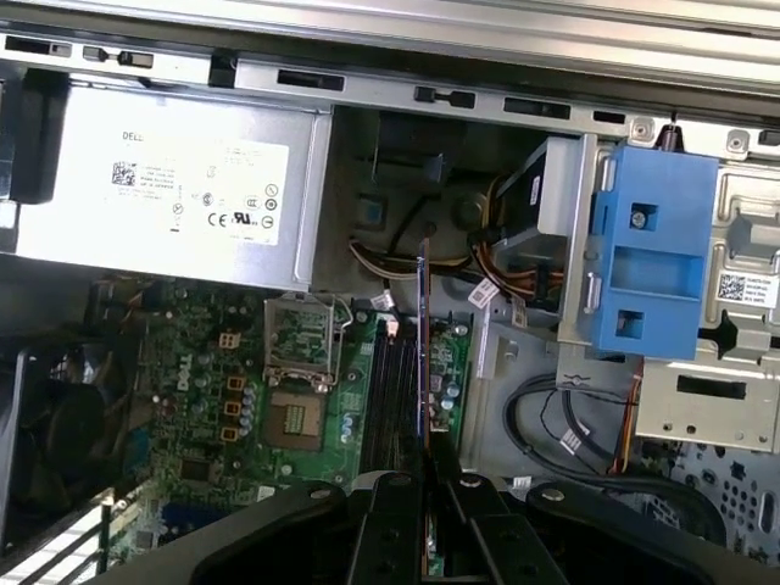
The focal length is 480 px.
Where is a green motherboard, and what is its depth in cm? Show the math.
Pixel: (256, 383)
Edges: (153, 418), (361, 450)
Size in the image = sqrt((361 - 153)**2 + (450 - 418)**2) = 210 px
True size ~ 15.4 cm
Depth = focal length * true size / size in the image = 480 * 15.4 / 210 = 35.2 cm
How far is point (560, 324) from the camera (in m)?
0.20
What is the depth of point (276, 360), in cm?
34.1
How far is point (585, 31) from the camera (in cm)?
18.6
